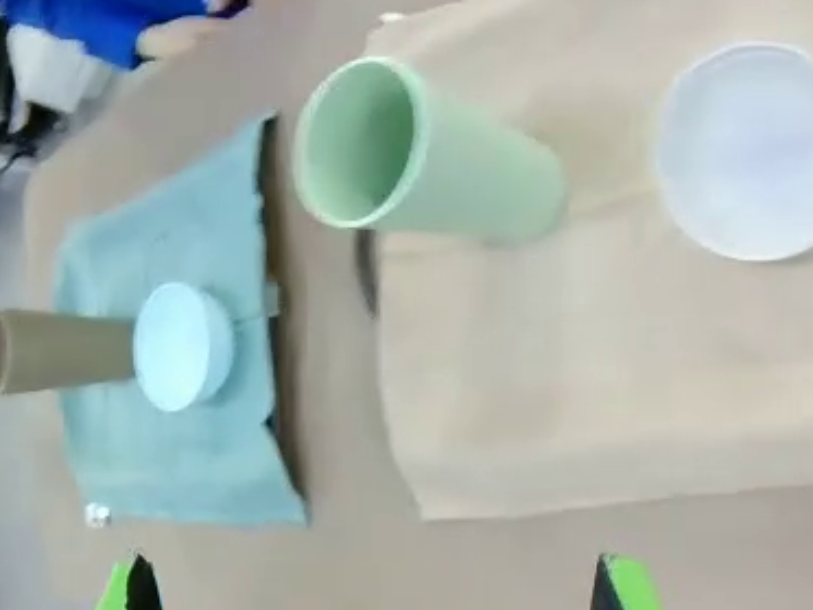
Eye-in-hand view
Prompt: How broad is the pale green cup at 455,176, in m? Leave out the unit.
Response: 0.07

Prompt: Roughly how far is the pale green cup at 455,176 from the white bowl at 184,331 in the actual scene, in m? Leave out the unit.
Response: 0.36

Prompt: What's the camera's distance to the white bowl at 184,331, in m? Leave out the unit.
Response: 0.68

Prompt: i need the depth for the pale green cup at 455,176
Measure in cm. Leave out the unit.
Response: 39

